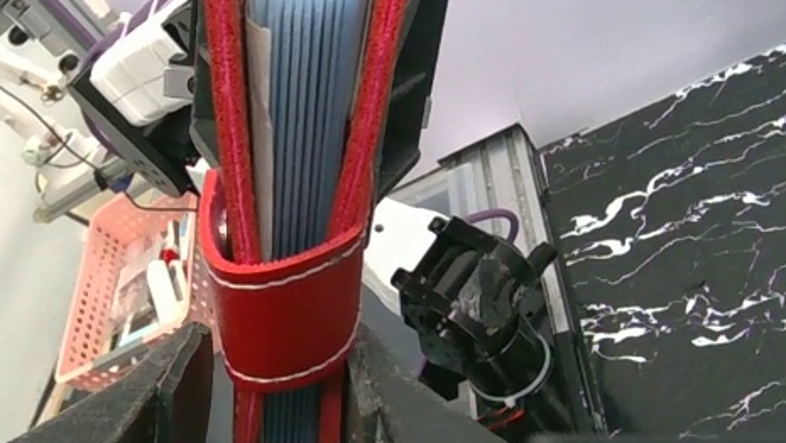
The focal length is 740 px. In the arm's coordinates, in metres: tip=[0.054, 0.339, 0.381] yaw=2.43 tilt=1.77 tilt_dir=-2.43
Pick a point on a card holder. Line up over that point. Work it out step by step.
Card holder: pixel (289, 300)
Spot straight below the gripper: below the image
Error right in the image ≈ 0.025 m
Error up in the image ≈ -0.033 m, ignoring height (the point only appears above the landing spot because of the viewpoint)
Image right, in the arm's axes = (cos(yaw), sin(yaw)) = (cos(2.43), sin(2.43)) = (-0.757, 0.653)
Image up, in the arm's axes = (-sin(yaw), cos(yaw)) = (-0.653, -0.757)
Move = error right × image right + error up × image up = 0.025 × (-0.757, 0.653) + (-0.033) × (-0.653, -0.757) = (0.003, 0.041) m
Goal = tip + move = (0.054, 0.339) + (0.003, 0.041) = (0.057, 0.380) m
Length of the move = √(0.003² + 0.041²) = 0.041 m
Lined up before moving (within 0.02 m)? 0.041 ≥ 0.02, so no
